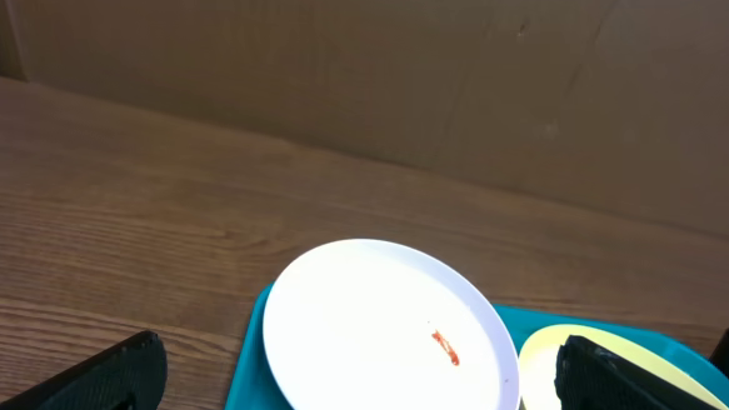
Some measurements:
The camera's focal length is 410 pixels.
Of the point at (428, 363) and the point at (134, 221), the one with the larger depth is the point at (134, 221).
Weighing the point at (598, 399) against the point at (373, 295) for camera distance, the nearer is the point at (598, 399).
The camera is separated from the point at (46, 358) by 24.0 centimeters.
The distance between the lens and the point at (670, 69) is 55.4 centimeters.
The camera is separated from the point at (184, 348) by 26.9 centimeters.
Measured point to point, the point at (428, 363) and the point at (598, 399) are 22.6 centimeters apart.
